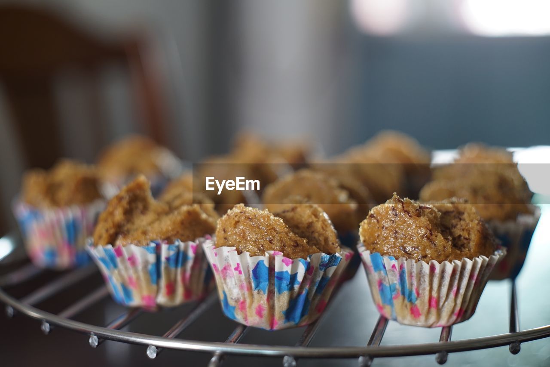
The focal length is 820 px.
Which one is less deep in the scene, the spot at <50, 209> or the paper cupcake liner located at <274, 286>?
(A) the spot at <50, 209>
(B) the paper cupcake liner located at <274, 286>
=> B
depth from camera for the sugary muffin crust located at <426, 231>
(A) 55.2 cm
(B) 14.9 cm
(C) 106.5 cm
(D) 28.6 cm
=> D
The fluted paper wrapper located at <426, 287> — depth?
(A) 133.4 cm
(B) 29.3 cm
(C) 62.6 cm
=> B
Could you check if the spot at <242, 277> is closer to the camera than 50 cm?
(A) No
(B) Yes
=> B
Range to the spot at <449, 223>?
(A) 69.2 cm
(B) 29.7 cm
(C) 45.3 cm
=> B
Depth reading at the spot at <434, 307>?
(A) 29.7 cm
(B) 136.1 cm
(C) 291.3 cm
(D) 63.6 cm
=> A
